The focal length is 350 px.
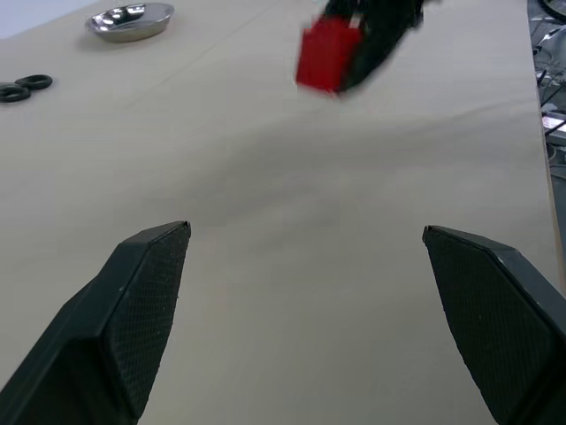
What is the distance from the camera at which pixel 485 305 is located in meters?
0.07

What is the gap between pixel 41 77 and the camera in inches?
19.34

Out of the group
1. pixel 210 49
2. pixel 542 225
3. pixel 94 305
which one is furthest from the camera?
pixel 210 49

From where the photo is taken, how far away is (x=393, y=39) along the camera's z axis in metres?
0.21

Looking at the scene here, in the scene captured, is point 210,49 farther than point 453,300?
Yes

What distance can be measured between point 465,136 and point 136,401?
31.8 cm

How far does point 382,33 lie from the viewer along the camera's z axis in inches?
8.20

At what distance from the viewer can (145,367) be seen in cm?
6.9

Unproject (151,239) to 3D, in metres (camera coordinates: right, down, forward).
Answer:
(-0.029, 0.006, 0.077)

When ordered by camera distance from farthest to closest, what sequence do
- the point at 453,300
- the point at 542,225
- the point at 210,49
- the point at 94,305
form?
the point at 210,49
the point at 542,225
the point at 453,300
the point at 94,305

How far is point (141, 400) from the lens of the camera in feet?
0.22

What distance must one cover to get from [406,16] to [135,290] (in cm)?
21.9

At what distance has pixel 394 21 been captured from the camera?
0.21 meters

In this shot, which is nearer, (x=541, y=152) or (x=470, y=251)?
(x=470, y=251)

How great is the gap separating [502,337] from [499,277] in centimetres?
1.2

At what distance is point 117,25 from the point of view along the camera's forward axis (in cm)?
60.6

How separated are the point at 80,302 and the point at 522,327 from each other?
0.08 metres

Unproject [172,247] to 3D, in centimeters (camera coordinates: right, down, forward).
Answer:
(-2.8, 0.8, 8.7)

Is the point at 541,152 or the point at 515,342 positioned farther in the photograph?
the point at 541,152

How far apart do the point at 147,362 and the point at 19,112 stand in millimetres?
499

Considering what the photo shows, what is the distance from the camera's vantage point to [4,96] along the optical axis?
45.1 cm

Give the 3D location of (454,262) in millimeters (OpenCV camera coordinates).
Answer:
(42, 12, 86)
